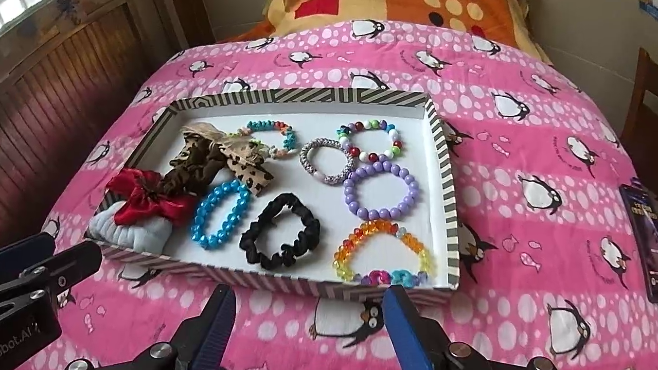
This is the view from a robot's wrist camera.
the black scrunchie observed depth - 23.2 centimetres
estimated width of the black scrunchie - 6.3 centimetres
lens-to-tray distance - 34.3 centimetres
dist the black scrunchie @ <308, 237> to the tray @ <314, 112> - 17.9 centimetres
